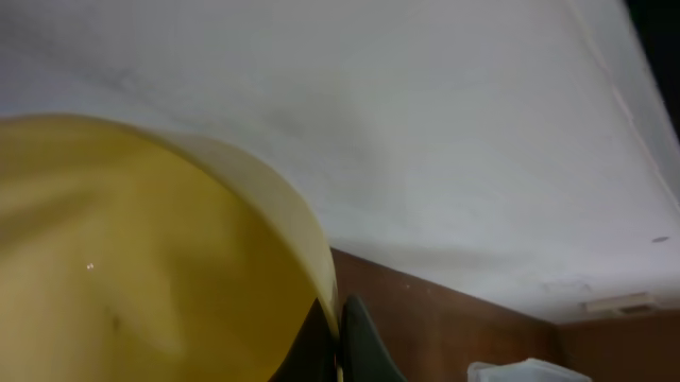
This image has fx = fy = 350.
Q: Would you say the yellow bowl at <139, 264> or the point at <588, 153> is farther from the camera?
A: The point at <588, 153>.
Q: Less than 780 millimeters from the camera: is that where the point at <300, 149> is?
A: Yes.
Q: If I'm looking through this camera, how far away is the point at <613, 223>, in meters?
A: 0.443 meters.
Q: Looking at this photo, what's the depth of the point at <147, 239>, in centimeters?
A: 14.4 centimeters.
